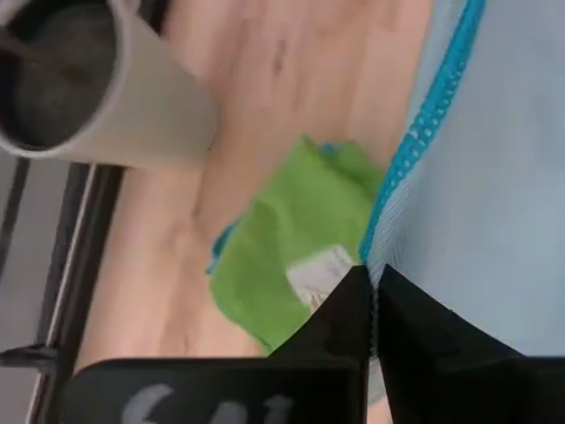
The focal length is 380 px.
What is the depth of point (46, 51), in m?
0.260
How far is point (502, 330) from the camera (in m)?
0.290
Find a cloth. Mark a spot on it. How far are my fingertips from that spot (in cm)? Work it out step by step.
Where the fingertips would meet: at (368, 282), depth ≈ 11.0 cm
Cloth: at (297, 233), depth ≈ 30.0 cm
Forward = object depth − fingertip depth = 30.0 − 11.0 = 19.0 cm
Right of the fingertips ≈ -3.8 cm
Down from the fingertips ≈ -0.5 cm
Distance = √(forward² + right² + down²) = √(19.0² + (-3.8)² + (-0.5)²) = 19.4 cm
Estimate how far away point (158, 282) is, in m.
0.379
